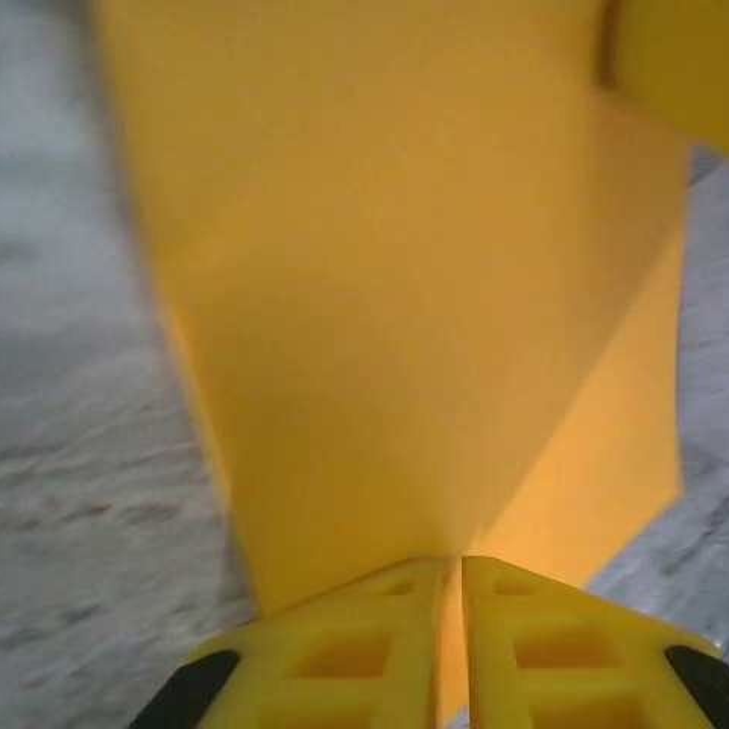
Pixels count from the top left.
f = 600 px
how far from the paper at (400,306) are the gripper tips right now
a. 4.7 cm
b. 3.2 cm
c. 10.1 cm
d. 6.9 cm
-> a
